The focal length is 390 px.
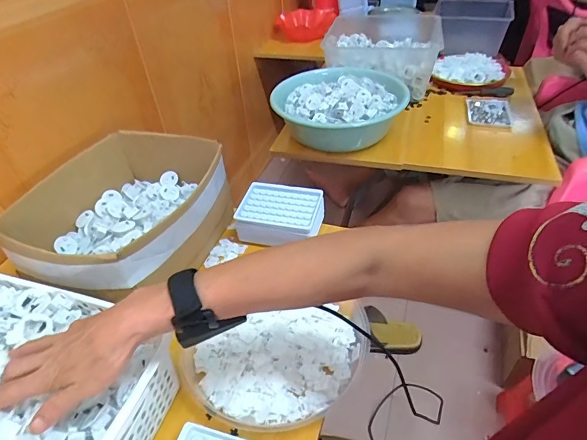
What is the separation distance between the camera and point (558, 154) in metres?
0.910

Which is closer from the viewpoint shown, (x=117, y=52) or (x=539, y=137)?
(x=117, y=52)

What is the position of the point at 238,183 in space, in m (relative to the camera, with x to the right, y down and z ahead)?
(-0.208, -0.138, 1.475)

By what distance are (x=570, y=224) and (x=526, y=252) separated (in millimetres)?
28

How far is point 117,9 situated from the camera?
0.759 m

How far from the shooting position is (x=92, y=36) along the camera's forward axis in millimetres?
737

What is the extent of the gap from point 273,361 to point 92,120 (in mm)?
619

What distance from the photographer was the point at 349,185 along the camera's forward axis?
147.3 cm

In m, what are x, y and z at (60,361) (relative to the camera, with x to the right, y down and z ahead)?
(-0.199, 0.120, 0.329)

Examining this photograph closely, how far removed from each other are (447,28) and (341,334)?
4.305 ft

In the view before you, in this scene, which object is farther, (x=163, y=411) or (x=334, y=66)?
(x=334, y=66)

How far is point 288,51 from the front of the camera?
1.323m

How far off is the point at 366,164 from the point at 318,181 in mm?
691

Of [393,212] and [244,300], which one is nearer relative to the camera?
[244,300]

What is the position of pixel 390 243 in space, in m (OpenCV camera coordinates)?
(0.077, 0.019, 0.307)

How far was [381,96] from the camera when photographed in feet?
2.796

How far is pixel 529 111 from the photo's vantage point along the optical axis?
3.184ft

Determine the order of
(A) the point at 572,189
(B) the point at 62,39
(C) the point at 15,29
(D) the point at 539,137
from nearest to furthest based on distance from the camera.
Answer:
1. (C) the point at 15,29
2. (B) the point at 62,39
3. (A) the point at 572,189
4. (D) the point at 539,137

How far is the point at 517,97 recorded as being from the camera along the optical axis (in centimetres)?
103.2

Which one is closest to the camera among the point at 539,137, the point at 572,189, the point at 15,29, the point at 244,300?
the point at 244,300

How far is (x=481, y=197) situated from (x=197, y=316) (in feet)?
2.595

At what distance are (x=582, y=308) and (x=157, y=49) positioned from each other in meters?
1.077

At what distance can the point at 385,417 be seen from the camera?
2.978 feet
